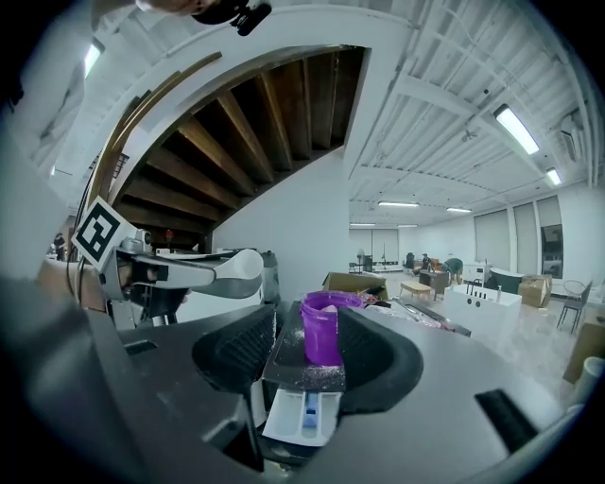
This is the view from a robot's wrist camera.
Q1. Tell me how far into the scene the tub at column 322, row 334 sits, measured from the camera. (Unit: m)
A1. roughly 0.30 m

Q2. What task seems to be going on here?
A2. The gripper seems to be picking up or holding a purple container.

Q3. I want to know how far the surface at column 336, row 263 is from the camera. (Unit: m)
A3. roughly 1.72 m

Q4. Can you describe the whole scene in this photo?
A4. A wide fisheye view shows a large white room with a wooden staircase overhead on the left and an open area with tables, chairs and boxes on the right. In the foreground, black gripper fingers are around a bright purple container, and a robot arm with a black and white square marker near it is on the left. Long ceiling lights and a white ribbed ceiling are visible above.

